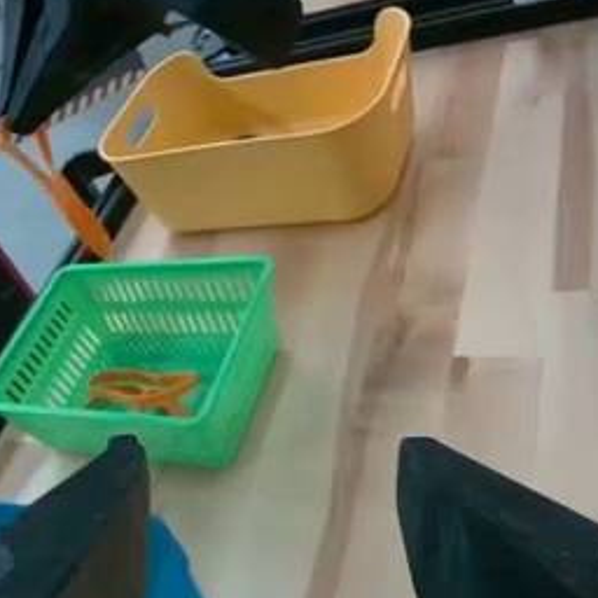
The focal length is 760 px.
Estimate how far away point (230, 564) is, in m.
0.353
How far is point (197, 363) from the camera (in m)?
0.454
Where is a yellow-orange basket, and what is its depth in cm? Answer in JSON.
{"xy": [255, 150], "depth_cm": 45.3}
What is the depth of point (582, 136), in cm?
46.1
